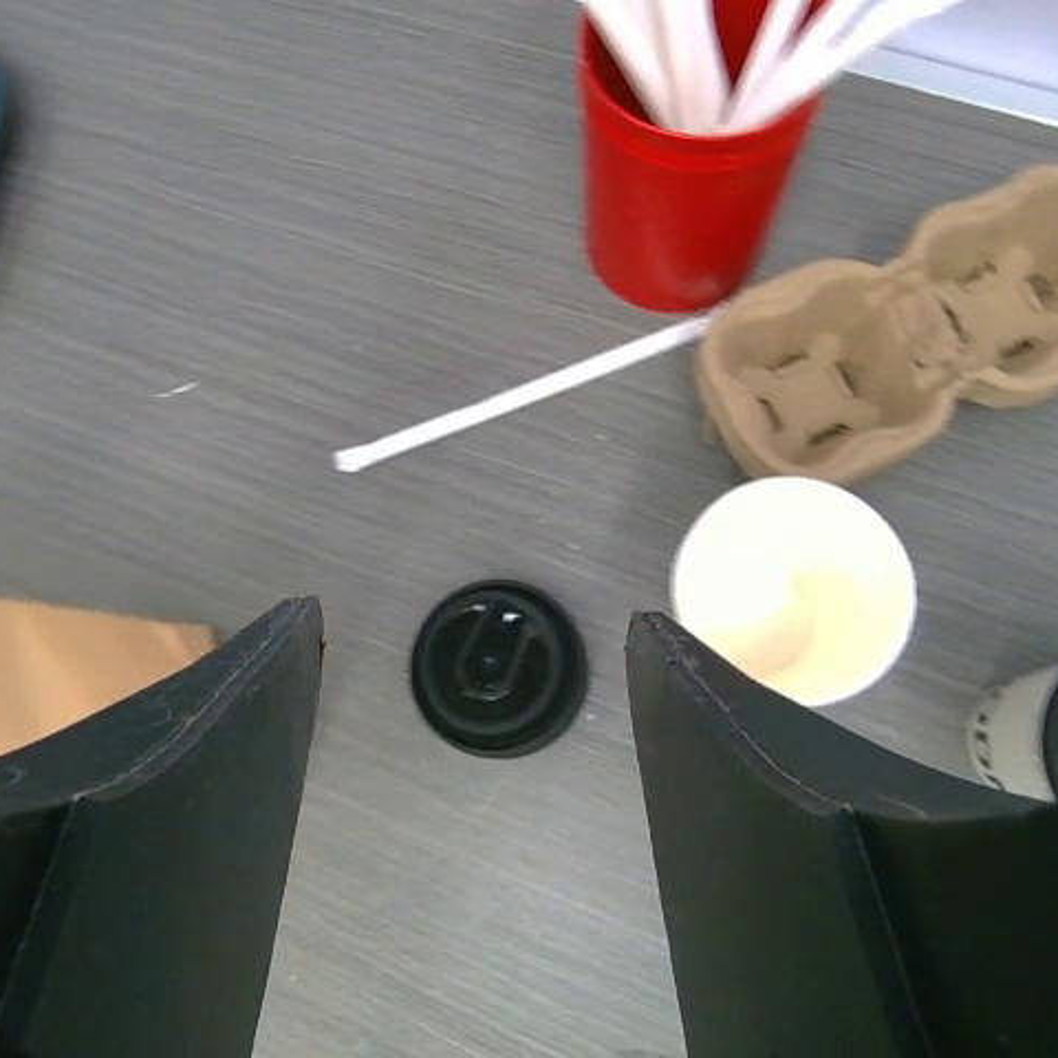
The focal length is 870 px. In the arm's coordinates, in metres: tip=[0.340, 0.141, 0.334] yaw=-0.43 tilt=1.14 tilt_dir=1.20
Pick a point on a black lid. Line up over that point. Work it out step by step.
Black lid: at (499, 651)
Going straight down, the gripper lands at: (547, 714)
Offset right in the picture ≈ -0.023 m
Offset up in the picture ≈ 0.030 m
Picture right, in the arm's axes = (cos(yaw), sin(yaw)) = (cos(-0.43), sin(-0.43)) = (0.909, -0.417)
Picture up, in the arm's axes = (-sin(yaw), cos(yaw)) = (0.417, 0.909)
Move = offset right × picture right + offset up × picture up = -0.023 × (0.909, -0.417) + 0.030 × (0.417, 0.909) = (-0.008, 0.037) m
Goal = tip + move = (0.340, 0.141) + (-0.008, 0.037) = (0.332, 0.178) m
Distance to move = √((-0.008)² + 0.037²) = 0.038 m
Lined up before the move (within 0.02 m)? 0.038 ≥ 0.02, so no
